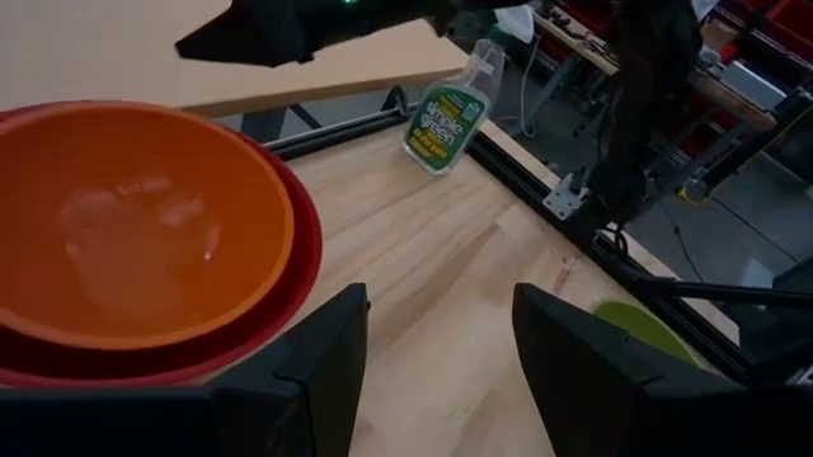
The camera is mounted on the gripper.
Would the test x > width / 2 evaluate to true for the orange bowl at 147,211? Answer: no
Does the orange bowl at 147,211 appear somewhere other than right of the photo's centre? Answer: yes
